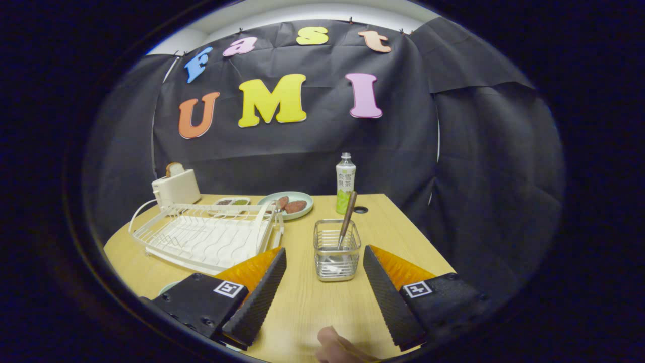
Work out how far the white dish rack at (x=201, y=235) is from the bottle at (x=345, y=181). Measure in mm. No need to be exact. Roughly 483 mm
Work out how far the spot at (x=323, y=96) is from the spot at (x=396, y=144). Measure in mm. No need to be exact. Roughly 443 mm
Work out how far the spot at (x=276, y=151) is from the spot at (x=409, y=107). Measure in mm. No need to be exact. Roughly 718 mm
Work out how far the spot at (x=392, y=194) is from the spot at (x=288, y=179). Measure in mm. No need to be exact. Roughly 531 mm
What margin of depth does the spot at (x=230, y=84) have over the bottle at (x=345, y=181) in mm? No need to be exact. Roughly 80 mm
